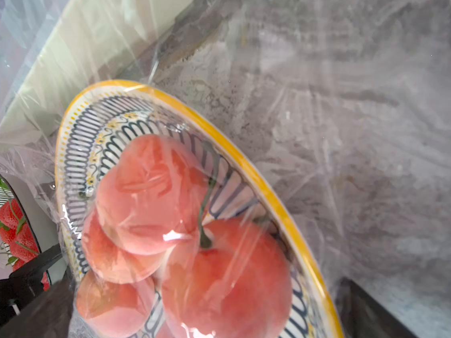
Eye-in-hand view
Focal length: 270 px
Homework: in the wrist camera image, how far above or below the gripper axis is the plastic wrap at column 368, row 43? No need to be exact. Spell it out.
Eight centimetres up
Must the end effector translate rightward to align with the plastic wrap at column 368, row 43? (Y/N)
Y
